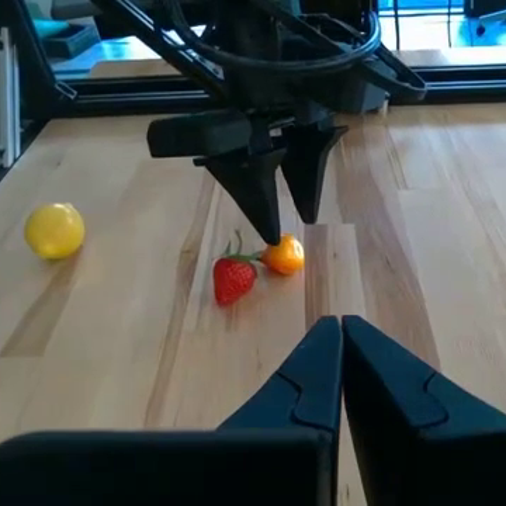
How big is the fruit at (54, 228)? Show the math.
Physical size ≈ 4.5 cm
Endpoints: (54, 204), (54, 259)
Size in pixels = 259 - 204 = 55 px
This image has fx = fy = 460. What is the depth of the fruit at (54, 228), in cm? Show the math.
Distance from the camera = focal length × physical size / size in pixels = 460 × 4.5 / 55 = 37.6 cm
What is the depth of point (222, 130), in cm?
24.1
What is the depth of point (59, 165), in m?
0.49
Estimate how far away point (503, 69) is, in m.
0.60
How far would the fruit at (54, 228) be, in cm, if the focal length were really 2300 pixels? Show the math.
Distance from the camera = focal length × physical size / size in pixels = 2300 × 4.5 / 55 = 188.2 cm
